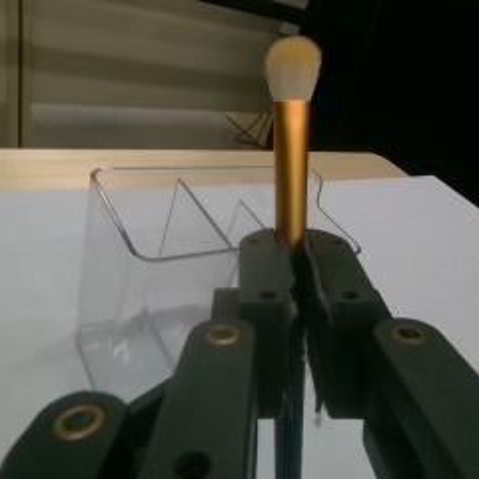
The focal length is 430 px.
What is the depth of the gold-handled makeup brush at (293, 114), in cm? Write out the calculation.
Actual size ≈ 4.4 cm
Edge pixels: (293, 36), (293, 252)
Size in pixels = 252 − 36 = 216 px
Depth = focal length × actual size / size in pixels = 430 × 4.4 / 216 = 8.8 cm
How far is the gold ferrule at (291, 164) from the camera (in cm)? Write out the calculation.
Actual size ≈ 3.1 cm
Edge pixels: (291, 100), (291, 250)
Size in pixels = 250 − 100 = 150 px
Depth = focal length × actual size / size in pixels = 430 × 3.1 / 150 = 8.9 cm
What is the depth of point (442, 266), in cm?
42.5
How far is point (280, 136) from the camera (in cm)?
8.8
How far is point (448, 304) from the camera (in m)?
0.375
